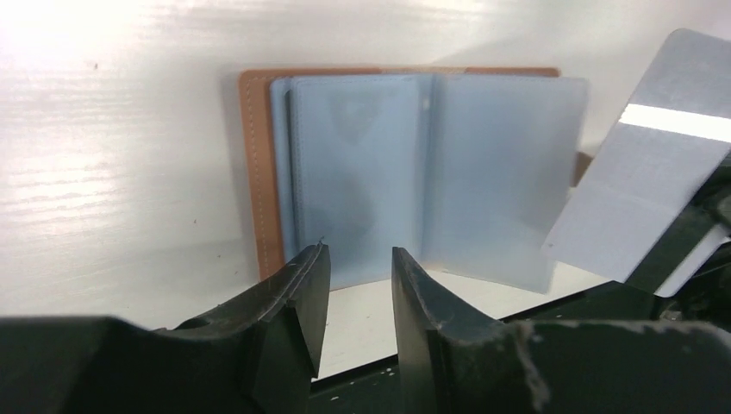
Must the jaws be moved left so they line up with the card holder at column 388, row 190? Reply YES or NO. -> NO
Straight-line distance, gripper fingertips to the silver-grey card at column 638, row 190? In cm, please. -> From the end effector fingertips to the silver-grey card at column 638, row 190 it is 10.4 cm.
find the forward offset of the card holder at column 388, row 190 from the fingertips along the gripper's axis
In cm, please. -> Along the tool axis, the card holder at column 388, row 190 sits beyond the tool tip by 3.7 cm.
